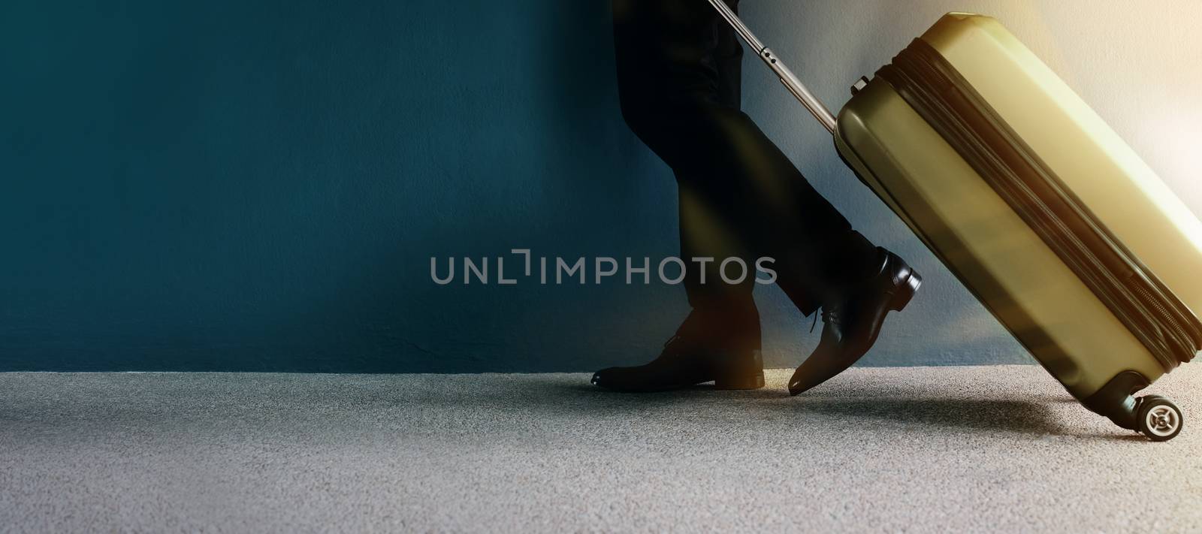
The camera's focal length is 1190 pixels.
Q: Estimate the distance that separates the black leather shoe at pixel (696,359) and the spot at pixel (580,66).
(A) 62 centimetres (B) 40 centimetres
A: A
Q: Are the camera and the black leather shoe at pixel (696,359) separated by more than 300 centimetres?
(A) Yes (B) No
A: B
Q: Looking at this photo, what's the depth of the spot at pixel (580,66)?
(A) 499 centimetres (B) 229 centimetres (C) 105 centimetres
A: B
Q: How long would a straight line from the spot at pixel (430,73) to the spot at pixel (159,274) be?
(A) 65 centimetres (B) 37 centimetres (C) 115 centimetres
A: A
Q: What's the camera's distance to the spot at pixel (430,73)?
(A) 229 centimetres (B) 405 centimetres (C) 130 centimetres
A: A
Q: Please tell me the depth of the spot at pixel (546,282) as seen from the camera.
(A) 136 centimetres (B) 232 centimetres (C) 79 centimetres (D) 46 centimetres
A: B
